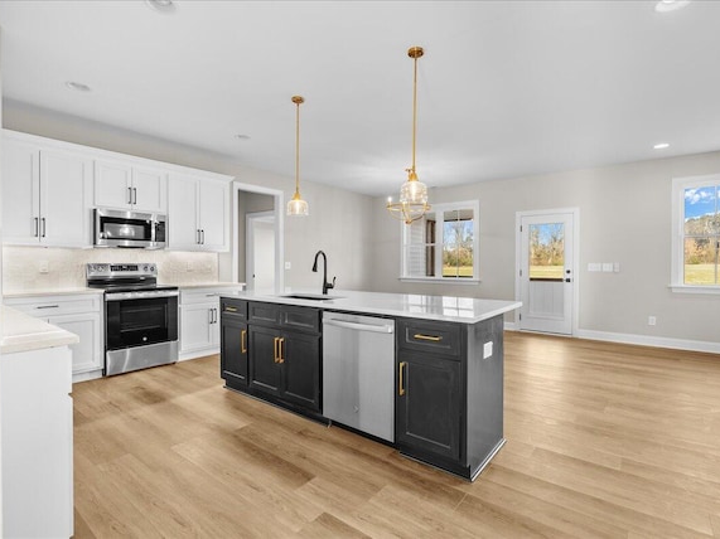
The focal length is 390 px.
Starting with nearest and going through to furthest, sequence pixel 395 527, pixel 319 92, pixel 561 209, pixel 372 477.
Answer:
pixel 395 527 → pixel 372 477 → pixel 319 92 → pixel 561 209

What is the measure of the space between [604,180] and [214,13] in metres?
5.77

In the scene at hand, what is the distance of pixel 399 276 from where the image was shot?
811cm

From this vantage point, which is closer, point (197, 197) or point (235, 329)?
point (235, 329)

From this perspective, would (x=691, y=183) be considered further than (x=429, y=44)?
Yes

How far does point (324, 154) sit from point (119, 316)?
3.13 meters

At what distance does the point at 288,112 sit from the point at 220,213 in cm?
189

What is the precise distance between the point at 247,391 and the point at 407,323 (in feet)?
5.95

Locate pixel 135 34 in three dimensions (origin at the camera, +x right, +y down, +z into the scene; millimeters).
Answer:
(-1480, -1549, 2559)

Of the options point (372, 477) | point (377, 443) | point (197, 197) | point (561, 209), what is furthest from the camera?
point (561, 209)

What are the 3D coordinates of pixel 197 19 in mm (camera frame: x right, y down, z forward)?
(-1009, -1549, 2412)

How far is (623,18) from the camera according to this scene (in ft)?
8.00

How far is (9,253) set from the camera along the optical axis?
372 cm

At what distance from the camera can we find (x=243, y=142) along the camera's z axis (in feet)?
15.6

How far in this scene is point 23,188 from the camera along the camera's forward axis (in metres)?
3.57

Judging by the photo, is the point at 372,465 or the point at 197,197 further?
the point at 197,197

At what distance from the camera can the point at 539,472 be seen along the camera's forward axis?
88.6 inches

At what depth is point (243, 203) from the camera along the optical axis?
761 centimetres

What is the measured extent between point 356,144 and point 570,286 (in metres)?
4.04

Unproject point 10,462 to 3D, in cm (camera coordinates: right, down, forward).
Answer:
(-127, 71, 141)

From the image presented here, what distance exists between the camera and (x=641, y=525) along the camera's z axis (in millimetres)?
1814

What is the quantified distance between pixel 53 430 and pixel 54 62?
9.11 feet

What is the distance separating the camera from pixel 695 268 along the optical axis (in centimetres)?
535
